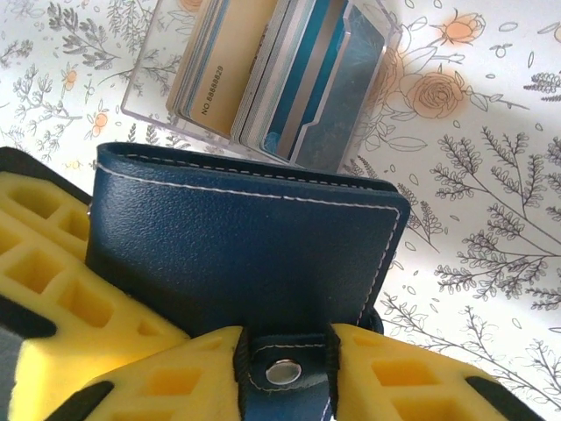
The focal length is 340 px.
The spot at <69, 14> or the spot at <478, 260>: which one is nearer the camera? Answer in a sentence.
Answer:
I'd say the spot at <478, 260>.
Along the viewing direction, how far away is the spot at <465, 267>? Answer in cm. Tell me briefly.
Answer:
Maybe 17.6 cm.
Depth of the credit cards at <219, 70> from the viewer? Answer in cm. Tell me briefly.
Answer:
Roughly 16.6 cm.
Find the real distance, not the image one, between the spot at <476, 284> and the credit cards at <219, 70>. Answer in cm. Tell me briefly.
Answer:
Around 16.8 cm, point to point.
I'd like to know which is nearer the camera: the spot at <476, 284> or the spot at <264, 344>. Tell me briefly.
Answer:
the spot at <264, 344>
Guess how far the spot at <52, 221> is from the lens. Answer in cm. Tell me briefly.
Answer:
Close to 8.4 cm.
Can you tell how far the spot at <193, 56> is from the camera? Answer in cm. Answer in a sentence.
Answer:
It's roughly 16.7 cm from the lens.
